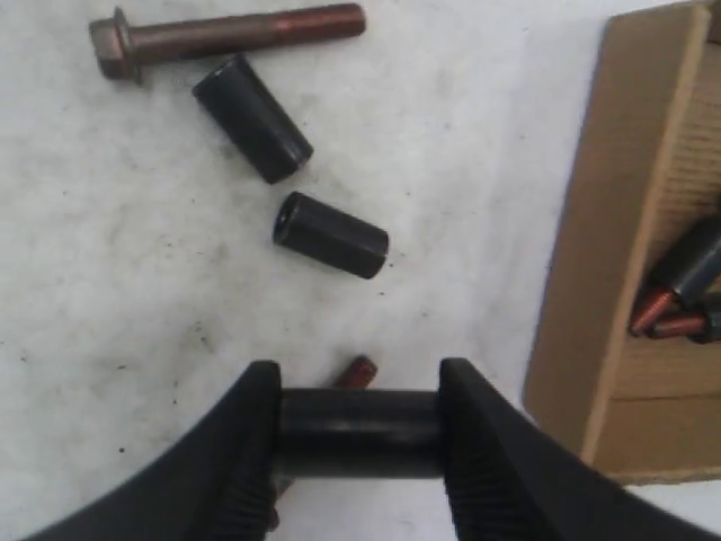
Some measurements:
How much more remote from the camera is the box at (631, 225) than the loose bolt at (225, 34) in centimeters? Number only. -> 2.3
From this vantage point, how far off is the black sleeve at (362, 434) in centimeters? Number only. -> 10.9
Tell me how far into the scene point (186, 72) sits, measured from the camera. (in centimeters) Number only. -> 15.9
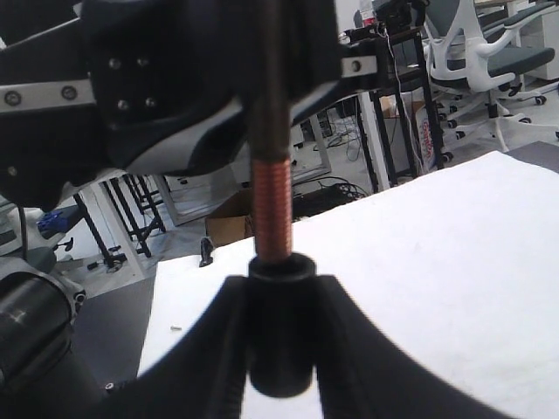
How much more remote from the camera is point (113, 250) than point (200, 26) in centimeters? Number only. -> 249.2
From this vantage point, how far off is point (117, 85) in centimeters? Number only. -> 12.6
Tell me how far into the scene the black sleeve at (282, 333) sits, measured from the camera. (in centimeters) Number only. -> 10.4
